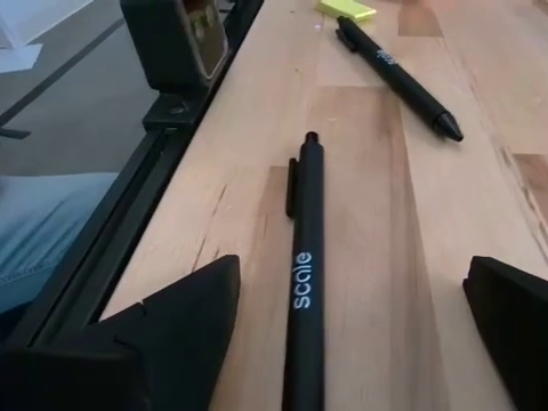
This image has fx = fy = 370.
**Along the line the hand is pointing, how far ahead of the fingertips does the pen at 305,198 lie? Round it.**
1 inch

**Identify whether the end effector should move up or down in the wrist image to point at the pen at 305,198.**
Up

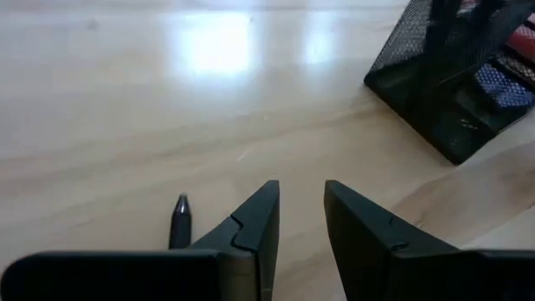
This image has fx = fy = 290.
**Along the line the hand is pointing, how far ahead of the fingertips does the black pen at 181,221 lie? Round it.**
1 inch

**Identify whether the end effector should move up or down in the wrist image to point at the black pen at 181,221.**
Down

